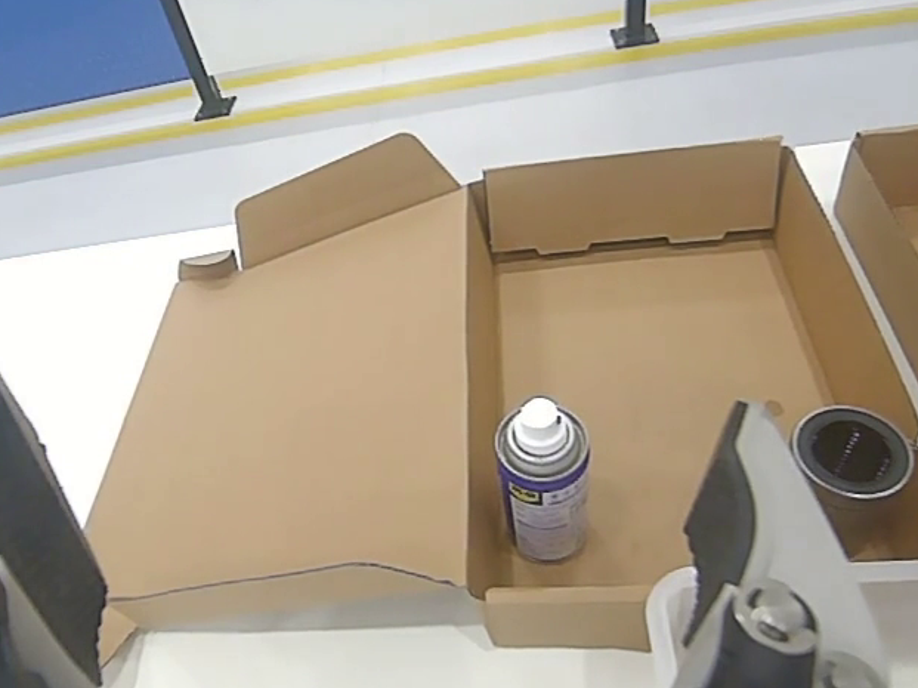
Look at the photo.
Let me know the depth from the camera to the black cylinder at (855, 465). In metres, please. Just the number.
0.330

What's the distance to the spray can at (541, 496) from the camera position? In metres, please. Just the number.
0.334

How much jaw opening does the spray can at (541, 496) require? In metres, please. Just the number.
0.042

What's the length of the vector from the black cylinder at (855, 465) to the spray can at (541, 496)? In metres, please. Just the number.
0.151

